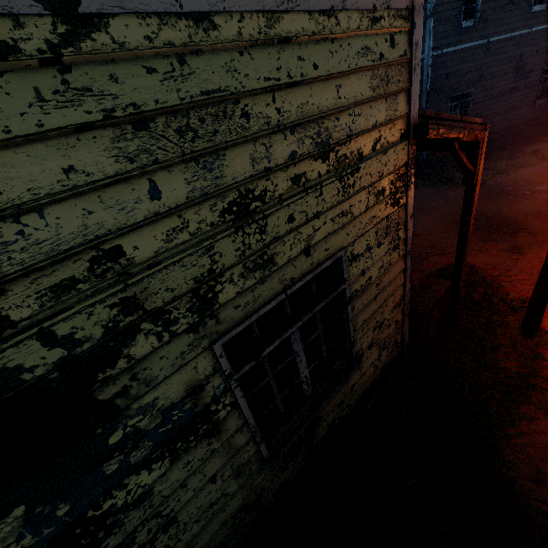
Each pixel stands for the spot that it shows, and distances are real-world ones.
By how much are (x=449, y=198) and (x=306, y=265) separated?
38.1ft

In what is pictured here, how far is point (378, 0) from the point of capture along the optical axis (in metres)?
1.94

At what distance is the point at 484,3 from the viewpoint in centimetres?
1094

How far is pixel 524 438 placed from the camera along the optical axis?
12.4 feet

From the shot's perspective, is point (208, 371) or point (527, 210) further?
point (527, 210)

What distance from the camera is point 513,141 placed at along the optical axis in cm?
1486

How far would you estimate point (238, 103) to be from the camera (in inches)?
58.4

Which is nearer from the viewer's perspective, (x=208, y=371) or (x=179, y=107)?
(x=179, y=107)

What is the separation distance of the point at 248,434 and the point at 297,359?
2.42 ft

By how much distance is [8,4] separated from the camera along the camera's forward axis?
2.87ft

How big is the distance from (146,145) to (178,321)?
3.02 ft

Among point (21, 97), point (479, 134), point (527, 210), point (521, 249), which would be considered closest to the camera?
point (21, 97)

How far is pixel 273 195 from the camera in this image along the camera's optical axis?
5.94ft

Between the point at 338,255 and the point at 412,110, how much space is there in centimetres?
159

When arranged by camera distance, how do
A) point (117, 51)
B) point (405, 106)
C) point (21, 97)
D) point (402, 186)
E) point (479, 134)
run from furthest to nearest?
point (479, 134) → point (402, 186) → point (405, 106) → point (117, 51) → point (21, 97)

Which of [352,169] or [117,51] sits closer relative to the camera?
[117,51]

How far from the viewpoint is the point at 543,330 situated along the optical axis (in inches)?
198

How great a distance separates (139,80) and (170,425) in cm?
187

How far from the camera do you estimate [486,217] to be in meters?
9.12

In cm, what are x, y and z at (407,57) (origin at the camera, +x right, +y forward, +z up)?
(114, 235, 186)

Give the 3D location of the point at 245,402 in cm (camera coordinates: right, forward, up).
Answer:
(-22, 208, -98)

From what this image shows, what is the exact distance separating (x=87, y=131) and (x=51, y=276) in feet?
2.02

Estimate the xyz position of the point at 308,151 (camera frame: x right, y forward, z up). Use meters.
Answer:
(0.24, 1.89, 0.85)
